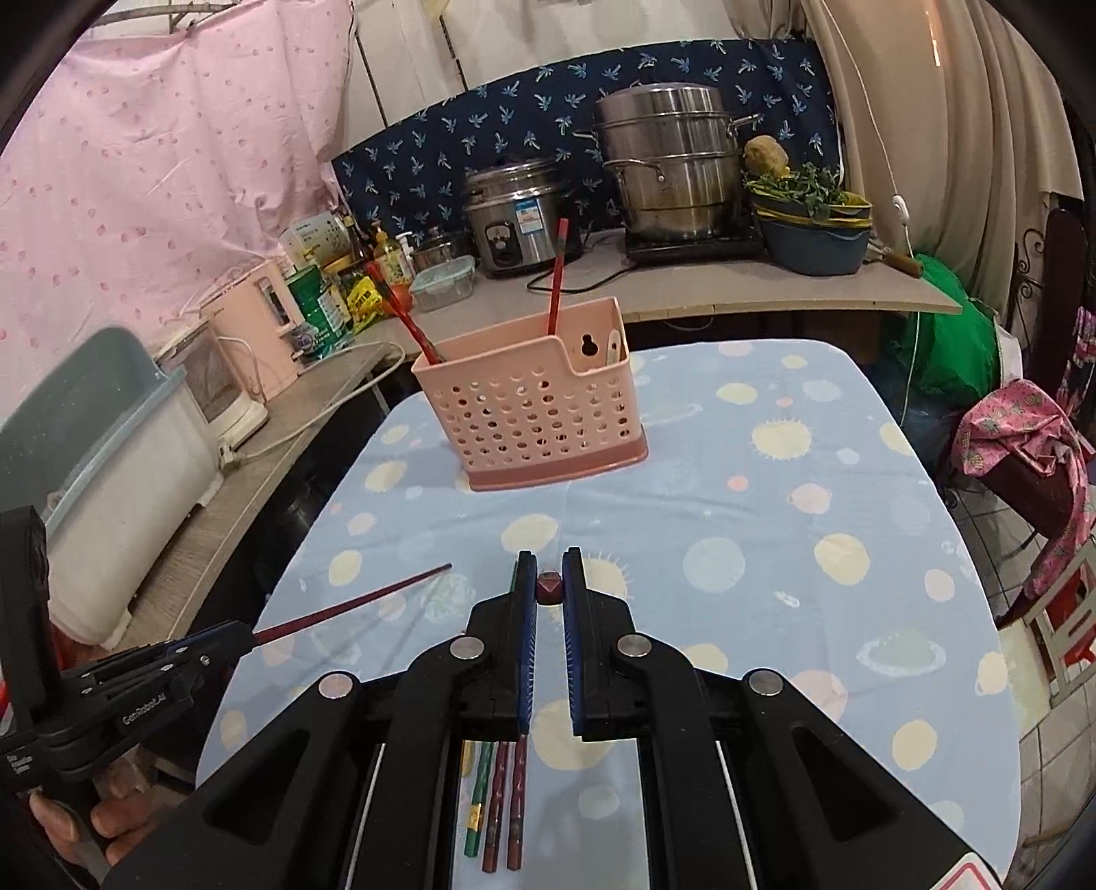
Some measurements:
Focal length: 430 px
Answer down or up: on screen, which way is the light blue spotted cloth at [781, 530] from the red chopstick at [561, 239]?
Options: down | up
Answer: down
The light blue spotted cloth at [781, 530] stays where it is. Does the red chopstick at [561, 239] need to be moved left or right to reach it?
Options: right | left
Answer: right
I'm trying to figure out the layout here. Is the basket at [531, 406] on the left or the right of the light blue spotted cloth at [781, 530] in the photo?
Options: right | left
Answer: left
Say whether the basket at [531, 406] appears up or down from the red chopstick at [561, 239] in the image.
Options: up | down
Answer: down
